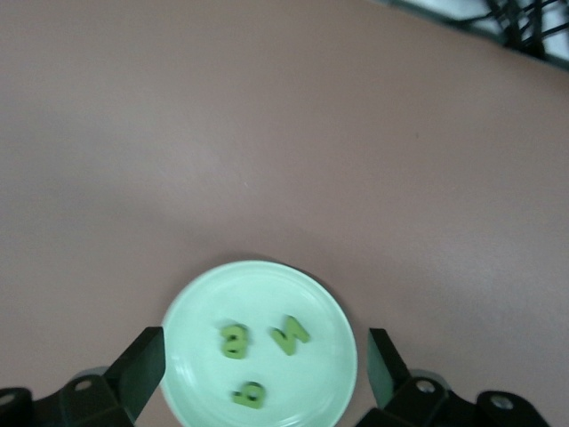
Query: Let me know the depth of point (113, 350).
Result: Around 14.9 in
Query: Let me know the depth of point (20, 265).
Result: Around 15.1 in
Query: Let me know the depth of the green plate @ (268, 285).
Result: Around 14.2 in
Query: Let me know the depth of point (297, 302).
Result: Around 14.2 in
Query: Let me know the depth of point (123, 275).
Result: Around 14.9 in
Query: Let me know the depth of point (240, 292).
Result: Around 14.3 in
